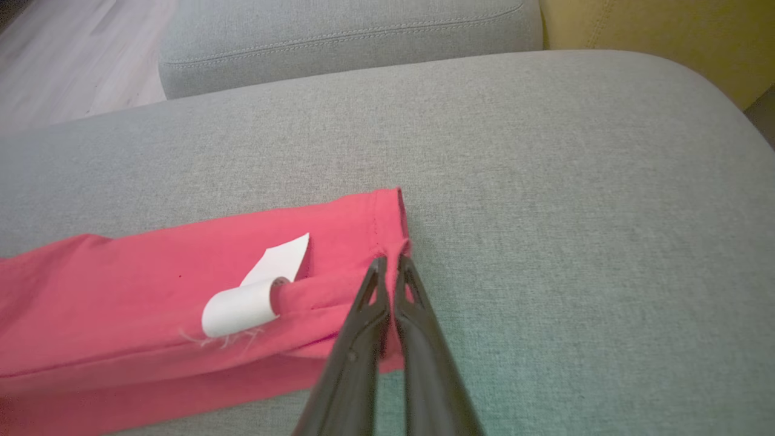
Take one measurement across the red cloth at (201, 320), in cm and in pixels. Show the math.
True size ≈ 10.9 cm
Edges: (187, 225), (215, 408)
Size in pixels = √((215 - 187)² + (408 - 225)²) = 185 px
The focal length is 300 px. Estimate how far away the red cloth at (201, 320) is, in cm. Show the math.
Distance from the camera = focal length · true size / size in pixels = 300 · 10.9 / 185 = 17.7 cm
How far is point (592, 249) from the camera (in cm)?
17.1
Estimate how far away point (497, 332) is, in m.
0.157
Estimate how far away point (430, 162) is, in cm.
20.9
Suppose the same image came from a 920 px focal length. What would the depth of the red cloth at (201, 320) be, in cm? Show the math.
Distance from the camera = focal length · true size / size in pixels = 920 · 10.9 / 185 = 54.2 cm
